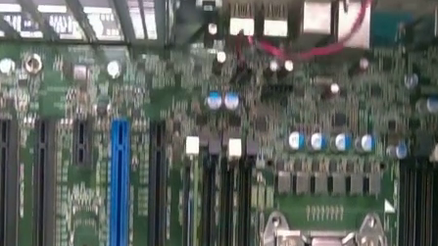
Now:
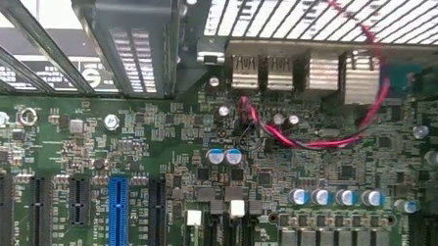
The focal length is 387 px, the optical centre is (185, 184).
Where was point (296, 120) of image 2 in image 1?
[291, 65]
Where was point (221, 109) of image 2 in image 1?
[220, 55]
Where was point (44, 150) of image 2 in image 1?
[49, 96]
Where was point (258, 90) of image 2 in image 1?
[254, 38]
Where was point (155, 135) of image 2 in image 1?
[155, 83]
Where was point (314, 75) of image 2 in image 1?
[307, 20]
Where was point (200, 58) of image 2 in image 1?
[199, 3]
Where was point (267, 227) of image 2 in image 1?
[264, 172]
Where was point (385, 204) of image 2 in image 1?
[377, 150]
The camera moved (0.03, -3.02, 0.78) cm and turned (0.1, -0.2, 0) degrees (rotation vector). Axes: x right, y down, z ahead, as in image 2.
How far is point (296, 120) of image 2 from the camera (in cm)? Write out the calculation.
Match in image 1: (291, 65)
Lens distortion: small
Without the rotation = (291, 65) rotated by (-0.1, 0.2, 0) degrees = (292, 66)
Disparity in y = 66 - 120 = -54 px
Pixels from centre = 66 - 184 = -118 px
Depth = (focal length * move down - pixels from centre * move ahead) / disparity = (387 * (-3.02) - (-118) * 0.78) / (-54) = (-1168.74 - (-92.04)) / (-54) = -1076.7 / (-54) = 19.9 cm
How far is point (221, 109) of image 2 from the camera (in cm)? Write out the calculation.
Match in image 1: (220, 55)
Lens distortion: small
Without the rotation = (220, 55) rotated by (-0.1, 0.2, 0) degrees = (221, 56)
Disparity in y = 56 - 109 = -53 px
Pixels from centre = 56 - 184 = -128 px
Depth = (focal length * move down - pixels from centre * move ahead) / disparity = (387 * (-3.02) - (-128) * 0.78) / (-53) = (-1168.74 - (-99.84)) / (-53) = -1068.9 / (-53) = 20.2 cm
